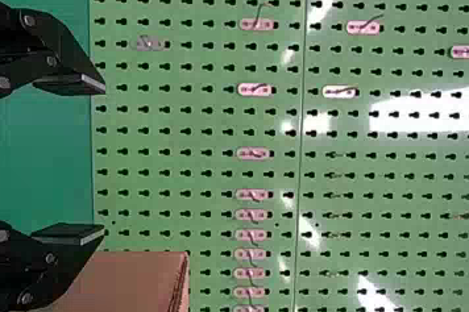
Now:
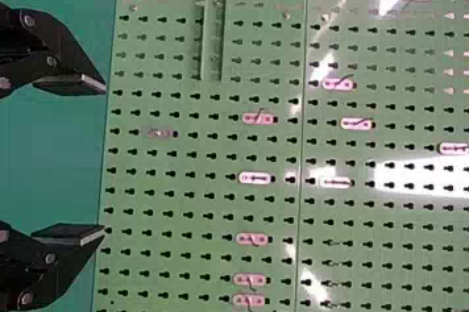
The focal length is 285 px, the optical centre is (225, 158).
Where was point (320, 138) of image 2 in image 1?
[324, 45]
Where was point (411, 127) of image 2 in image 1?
[422, 29]
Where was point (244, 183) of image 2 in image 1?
[243, 95]
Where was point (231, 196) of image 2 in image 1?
[230, 110]
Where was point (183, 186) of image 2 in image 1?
[179, 100]
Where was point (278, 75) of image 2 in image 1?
out of view
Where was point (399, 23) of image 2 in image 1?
out of view
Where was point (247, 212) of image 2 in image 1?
[247, 126]
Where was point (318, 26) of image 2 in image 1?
out of view
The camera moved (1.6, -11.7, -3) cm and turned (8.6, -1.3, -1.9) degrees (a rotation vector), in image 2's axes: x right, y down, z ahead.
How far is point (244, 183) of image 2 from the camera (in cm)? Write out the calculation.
Same point in image 1: (243, 95)
Lens distortion: small
With the camera's turn undone = (243, 95) rotated by (-8.6, 1.3, 1.9) degrees = (250, 139)
Disparity in y = 139 − 183 = -44 px
Pixels from centre = 139 − 158 = -19 px
Depth = (focal length × move down − pixels from centre × move ahead) / disparity = (285 × (-11.7) − (-19) × (-3)) / (-44) = (-3334.5 − 57) / (-44) = -3391.5 / (-44) = 77.1 cm
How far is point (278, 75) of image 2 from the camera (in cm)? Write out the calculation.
Same point in image 1: out of view, so can't triangulate
Depth by eye ≈ 80.1 cm
